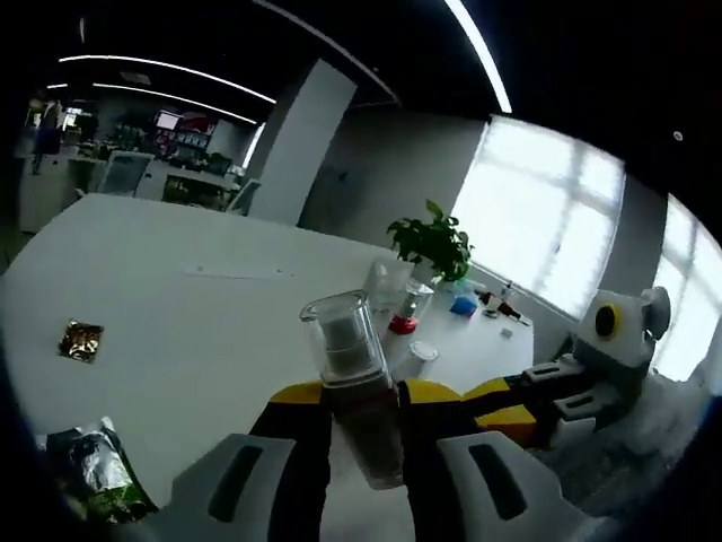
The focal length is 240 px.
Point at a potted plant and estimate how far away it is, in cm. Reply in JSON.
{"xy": [440, 251], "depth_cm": 93.7}
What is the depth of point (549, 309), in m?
1.75
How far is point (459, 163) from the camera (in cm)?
241.0
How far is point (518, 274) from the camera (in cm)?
202.0
